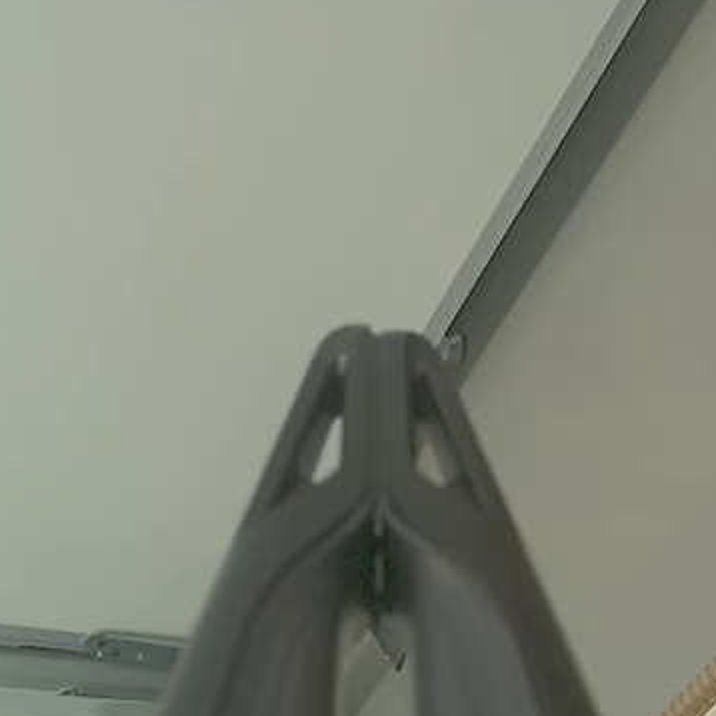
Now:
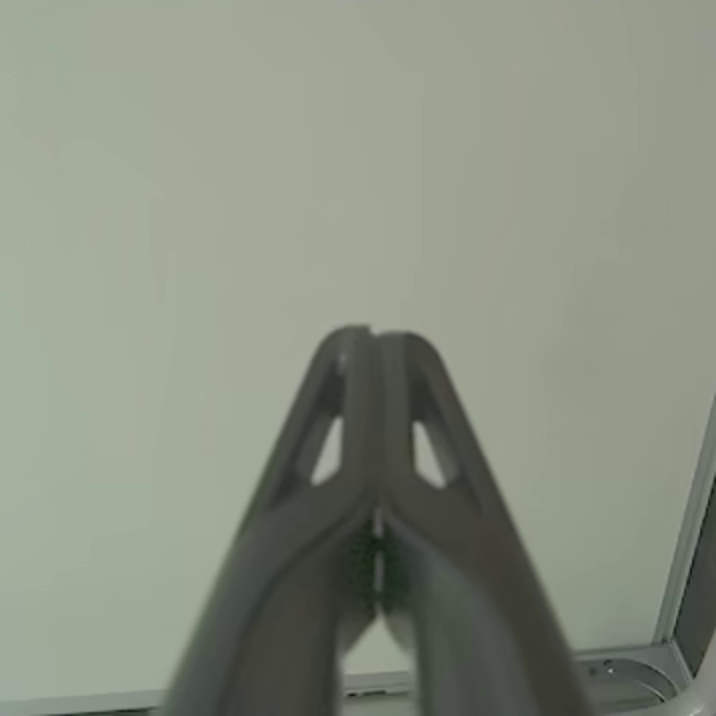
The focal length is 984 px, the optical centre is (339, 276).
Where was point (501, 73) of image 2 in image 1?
[274, 52]
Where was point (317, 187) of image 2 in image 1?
[52, 99]
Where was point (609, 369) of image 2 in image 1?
[283, 370]
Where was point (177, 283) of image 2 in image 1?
out of view
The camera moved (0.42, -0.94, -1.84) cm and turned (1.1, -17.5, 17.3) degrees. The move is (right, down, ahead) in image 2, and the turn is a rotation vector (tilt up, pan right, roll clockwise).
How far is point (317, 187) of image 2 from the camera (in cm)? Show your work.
Same point in image 1: (52, 99)
Lens distortion: small
Corrected for the turn = (52, 99) rotated by (-1.1, 17.5, -17.3) degrees = (322, 171)
Disparity in y = 171 − 187 = -16 px
Pixels from centre = 171 − 276 = -105 px
Depth = (focal length × move down − pixels from centre × move ahead) ÷ disparity = (984 × (-0.94) − (-105) × (-1.84)) ÷ (-16) = (-924.96 − 193.2) ÷ (-16) = -1118.16 ÷ (-16) = 69.9 cm
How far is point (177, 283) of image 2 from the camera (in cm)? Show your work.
Same point in image 1: out of view, so can't triangulate
Estimated depth ≈ 71.8 cm
